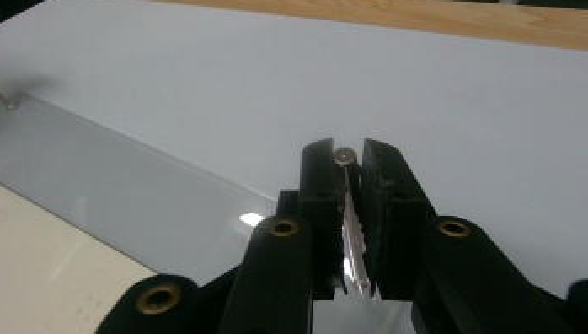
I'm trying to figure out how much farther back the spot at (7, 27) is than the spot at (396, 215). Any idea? The gap is 14.6 inches.
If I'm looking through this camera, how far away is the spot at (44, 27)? The camera is 16.5 inches from the spot at (44, 27).
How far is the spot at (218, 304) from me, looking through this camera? Estimated at 2.6 inches.
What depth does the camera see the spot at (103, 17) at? Estimated at 15.8 inches.
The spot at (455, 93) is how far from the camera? Approximately 7.8 inches.
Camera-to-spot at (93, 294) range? Close to 6.5 inches.
